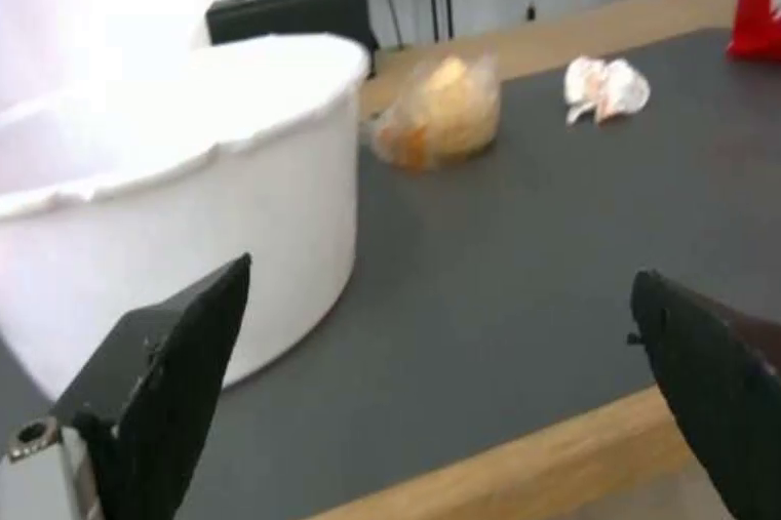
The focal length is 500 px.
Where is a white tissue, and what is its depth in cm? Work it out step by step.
Pixel: (608, 88)
Opposite edges: (563, 91), (648, 85)
Size in pixels = √((648 - 563)² + (91 - 85)²) = 85 px
Actual size ≈ 7.0 cm
Distance = focal length · actual size / size in pixels = 500 · 7.0 / 85 = 41.2 cm
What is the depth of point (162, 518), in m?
0.088
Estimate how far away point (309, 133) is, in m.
0.212
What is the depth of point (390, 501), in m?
0.184
